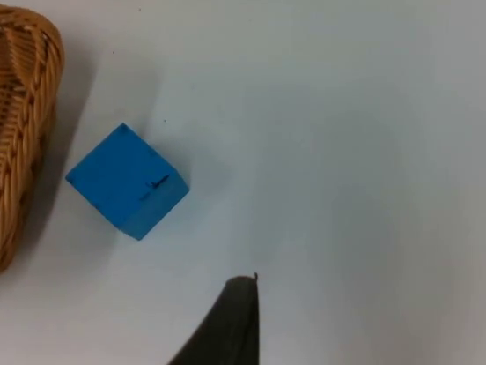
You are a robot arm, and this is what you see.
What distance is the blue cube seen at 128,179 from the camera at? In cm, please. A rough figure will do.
33
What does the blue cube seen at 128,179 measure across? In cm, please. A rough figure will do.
6
